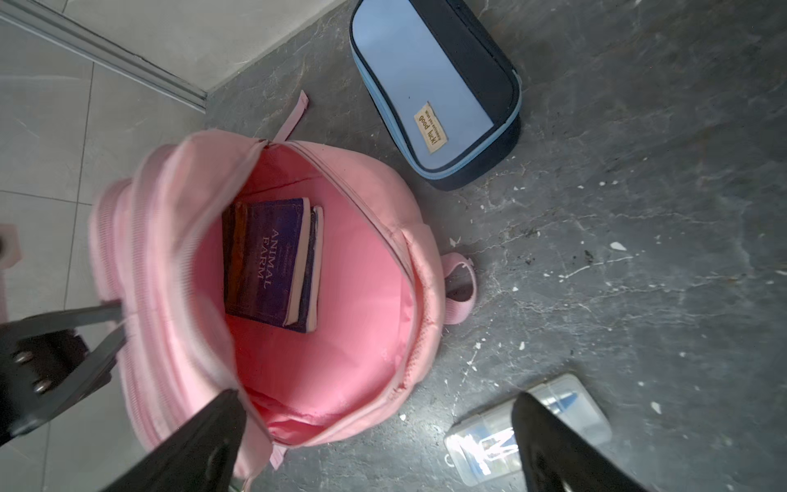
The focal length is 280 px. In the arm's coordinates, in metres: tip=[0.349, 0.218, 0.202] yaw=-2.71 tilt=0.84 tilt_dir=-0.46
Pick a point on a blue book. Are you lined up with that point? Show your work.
Blue book: pixel (266, 228)
Where the gripper would land if lowered straight down: (497, 332)
Gap right in the picture ≈ -0.217 m
Gap up in the picture ≈ 0.100 m
Picture right, in the arm's axes = (cos(yaw), sin(yaw)) = (cos(-2.71), sin(-2.71)) = (-0.908, -0.418)
Picture up, in the arm's axes = (-sin(yaw), cos(yaw)) = (0.418, -0.908)
Move = gap right × picture right + gap up × picture up = -0.217 × (-0.908, -0.418) + 0.100 × (0.418, -0.908) = (0.239, 0.000) m
New position = tip + move = (0.349, 0.218) + (0.239, 0.000) = (0.588, 0.218) m
Length of the move = √(0.239² + 0.000²) = 0.239 m
Lined up (within 0.02 m)? 0.239 ≥ 0.02, so no
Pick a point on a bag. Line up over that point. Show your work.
Bag: pixel (441, 79)
Where the gripper would land if lowered straight down: (497, 332)
Gap right in the picture ≈ -0.025 m
Gap up in the picture ≈ 0.218 m
Picture right, in the arm's axes = (cos(yaw), sin(yaw)) = (cos(-2.71), sin(-2.71)) = (-0.908, -0.418)
Picture up, in the arm's axes = (-sin(yaw), cos(yaw)) = (0.418, -0.908)
Move = gap right × picture right + gap up × picture up = -0.025 × (-0.908, -0.418) + 0.218 × (0.418, -0.908) = (0.114, -0.187) m
New position = tip + move = (0.349, 0.218) + (0.114, -0.187) = (0.463, 0.031) m
Length of the move = √(0.114² + (-0.187)²) = 0.219 m
Lined up to begin with (within 0.02 m)? 0.219 ≥ 0.02, so no
